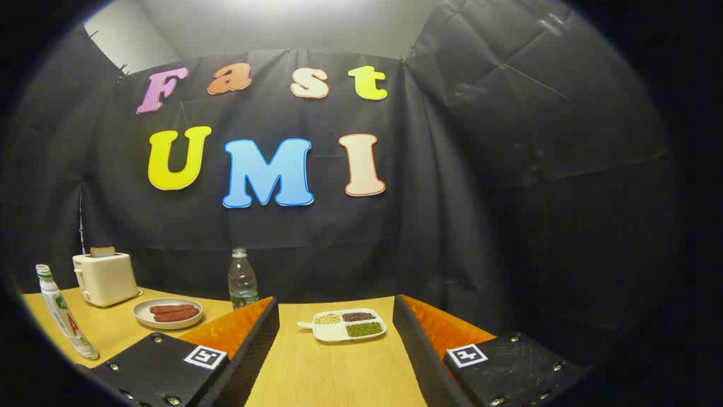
> From the camera's point of view, how much farther is the spot at pixel x=487, y=227 than the spot at pixel x=310, y=323? Use a full sentence.
The camera's distance to the spot at pixel x=487, y=227 is greater than its distance to the spot at pixel x=310, y=323 by 290 mm.
> How far from the camera would you say the spot at pixel x=354, y=102 is? Use a full sentence.
The camera is separated from the spot at pixel x=354, y=102 by 960 mm.
> Please verify whether the lens is less than 1200 mm from the spot at pixel x=326, y=247.
Yes
